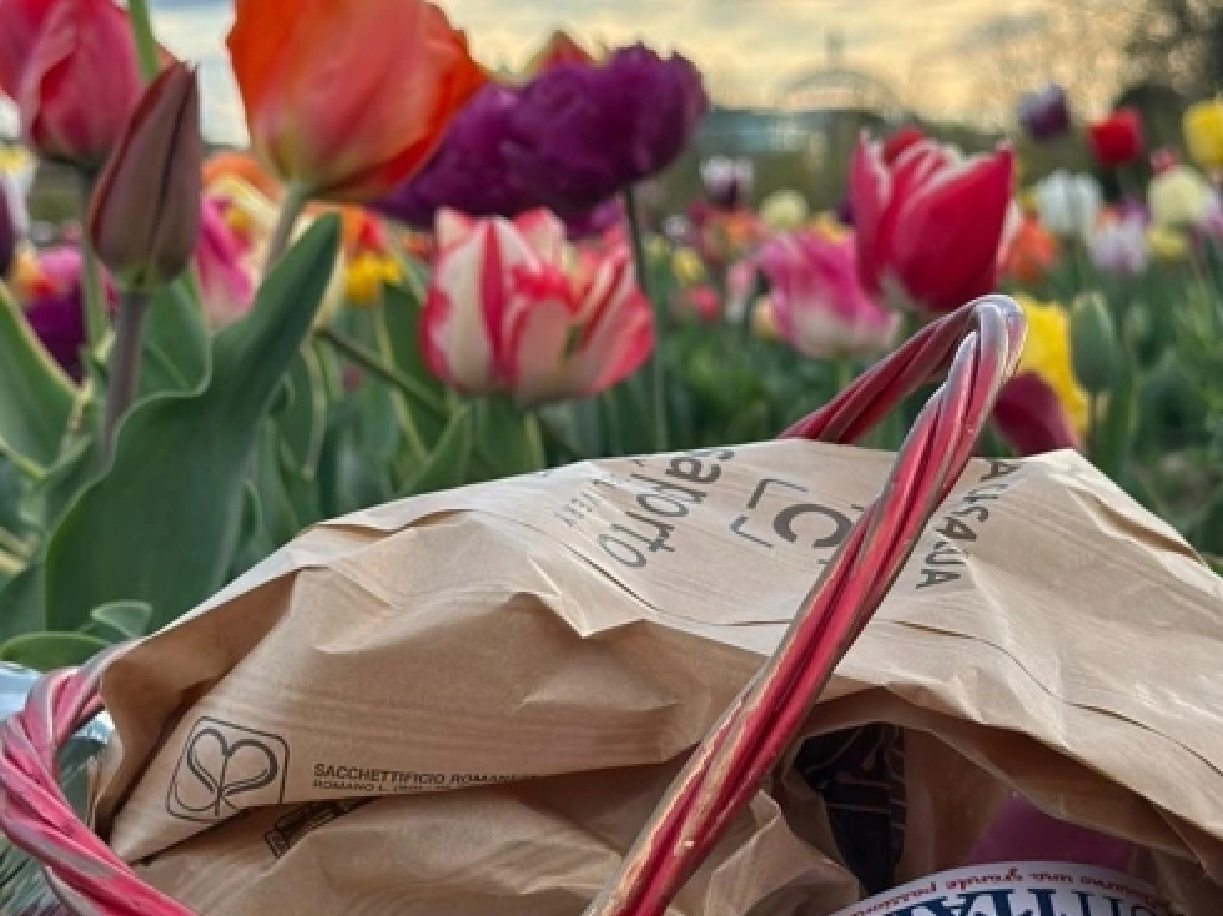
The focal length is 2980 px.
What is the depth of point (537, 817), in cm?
59.3
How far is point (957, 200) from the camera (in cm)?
88.5
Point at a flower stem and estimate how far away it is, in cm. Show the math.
Pixel: (657, 323)
Edges: (630, 188), (665, 450)
Size in pixels = sqrt((665 - 630)^2 + (450 - 188)^2) = 264 px
Physical size: about 9.1 cm
Depth = focal length * physical size / size in pixels = 2980 * 9.1 / 264 = 102.7 cm
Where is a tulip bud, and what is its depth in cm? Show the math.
Pixel: (153, 185)
Edges: (133, 288), (178, 63)
Size in pixels = sqrt((178 - 133)^2 + (288 - 63)^2) = 229 px
Physical size: about 6.0 cm
Depth = focal length * physical size / size in pixels = 2980 * 6.0 / 229 = 78.1 cm
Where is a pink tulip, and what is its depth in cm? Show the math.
Pixel: (532, 310)
Edges: (430, 288), (652, 338)
Size in pixels = sqrt((652 - 430)^2 + (338 - 288)^2) = 228 px
Physical size: about 7.0 cm
Depth = focal length * physical size / size in pixels = 2980 * 7.0 / 228 = 91.5 cm
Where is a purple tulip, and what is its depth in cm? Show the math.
Pixel: (602, 128)
Edges: (512, 173), (700, 76)
Size in pixels = sqrt((700 - 512)^2 + (173 - 76)^2) = 212 px
Physical size: about 6.9 cm
Depth = focal length * physical size / size in pixels = 2980 * 6.9 / 212 = 97.0 cm
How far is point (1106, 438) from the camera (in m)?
1.018
